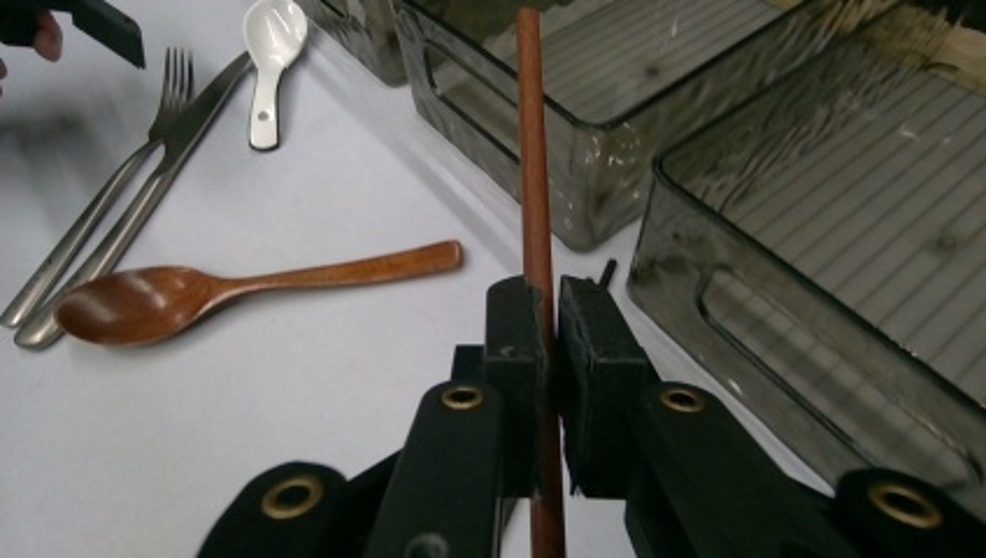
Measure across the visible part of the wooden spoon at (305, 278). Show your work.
Physical size: about 18.1 cm
Edges: (57, 320), (460, 253)
Size in pixels = sqrt((460 - 57)^2 + (320 - 253)^2) = 409 px
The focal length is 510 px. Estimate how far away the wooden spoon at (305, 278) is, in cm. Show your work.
Depth = focal length * physical size / size in pixels = 510 * 18.1 / 409 = 22.6 cm
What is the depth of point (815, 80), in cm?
20.3
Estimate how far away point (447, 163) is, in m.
0.281
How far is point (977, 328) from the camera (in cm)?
20.3
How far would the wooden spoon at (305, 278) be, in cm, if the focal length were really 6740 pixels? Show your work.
Depth = focal length * physical size / size in pixels = 6740 * 18.1 / 409 = 298.3 cm
